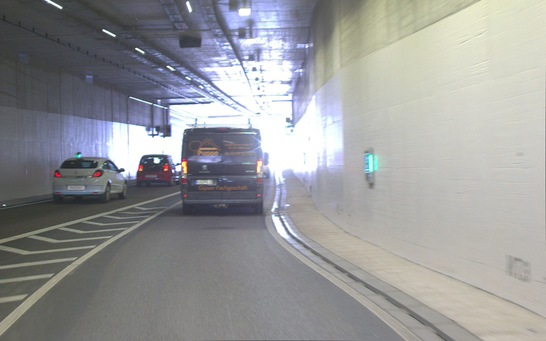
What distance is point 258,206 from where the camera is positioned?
77.6 feet

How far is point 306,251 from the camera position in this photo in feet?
49.8

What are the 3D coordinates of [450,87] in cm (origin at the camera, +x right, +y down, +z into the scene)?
(210, -93, 1142)

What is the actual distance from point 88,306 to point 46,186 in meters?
25.8

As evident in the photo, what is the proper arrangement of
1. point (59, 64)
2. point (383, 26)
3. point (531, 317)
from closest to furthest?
1. point (531, 317)
2. point (383, 26)
3. point (59, 64)

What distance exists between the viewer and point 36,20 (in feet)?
83.5

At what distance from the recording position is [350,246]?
15.5 meters

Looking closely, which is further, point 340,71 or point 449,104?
point 340,71

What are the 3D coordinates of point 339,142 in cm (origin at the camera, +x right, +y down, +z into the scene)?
(144, -51, 2049)

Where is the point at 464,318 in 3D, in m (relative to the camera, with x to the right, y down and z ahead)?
(1.75, 1.36, 8.78)

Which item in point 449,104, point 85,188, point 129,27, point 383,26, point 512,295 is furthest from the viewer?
point 85,188

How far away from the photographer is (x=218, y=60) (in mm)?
37512

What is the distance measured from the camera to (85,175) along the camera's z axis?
95.6 ft

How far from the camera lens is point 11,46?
101ft

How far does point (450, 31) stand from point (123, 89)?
38.7 metres

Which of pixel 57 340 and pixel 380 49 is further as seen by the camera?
pixel 380 49

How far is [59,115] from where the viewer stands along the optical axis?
36.7 metres

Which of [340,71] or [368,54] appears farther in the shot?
[340,71]

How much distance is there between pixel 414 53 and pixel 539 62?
4.45 meters

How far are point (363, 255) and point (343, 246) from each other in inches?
56.3

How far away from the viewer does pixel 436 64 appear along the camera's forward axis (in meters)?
12.0

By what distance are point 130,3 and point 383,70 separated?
31.3ft

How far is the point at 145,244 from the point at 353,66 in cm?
494
